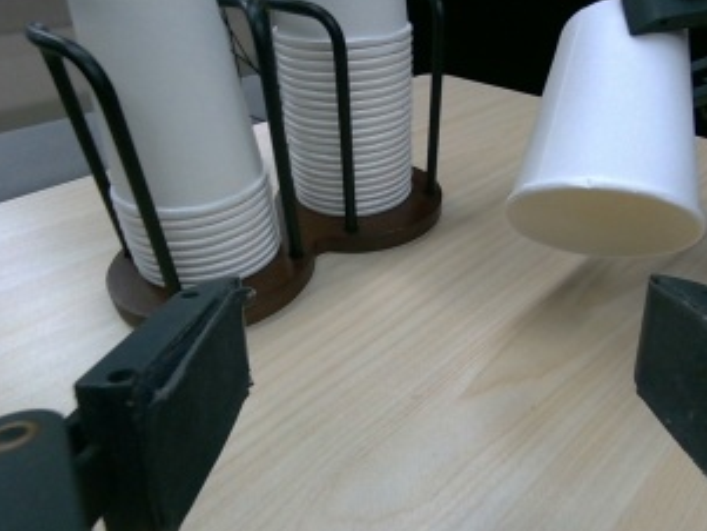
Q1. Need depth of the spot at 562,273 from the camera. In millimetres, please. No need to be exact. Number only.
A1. 267

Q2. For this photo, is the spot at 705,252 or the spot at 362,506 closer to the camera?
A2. spot at 362,506

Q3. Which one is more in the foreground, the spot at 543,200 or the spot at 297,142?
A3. spot at 543,200

